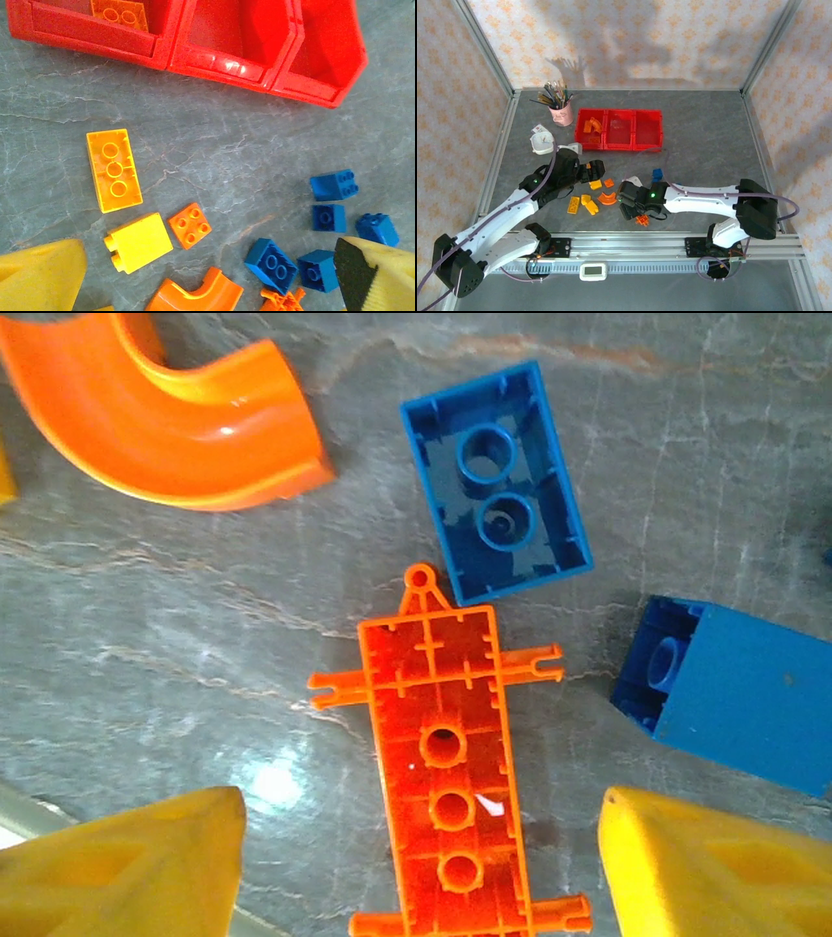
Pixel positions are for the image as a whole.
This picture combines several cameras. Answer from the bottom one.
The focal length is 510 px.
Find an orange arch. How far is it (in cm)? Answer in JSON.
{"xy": [168, 417], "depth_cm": 12.9}
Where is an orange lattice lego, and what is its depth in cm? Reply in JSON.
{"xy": [448, 783], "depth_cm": 12.3}
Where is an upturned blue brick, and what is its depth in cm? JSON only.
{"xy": [493, 484], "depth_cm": 11.9}
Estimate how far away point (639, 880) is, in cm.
7.9
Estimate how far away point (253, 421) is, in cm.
13.1
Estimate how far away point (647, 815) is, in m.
0.078
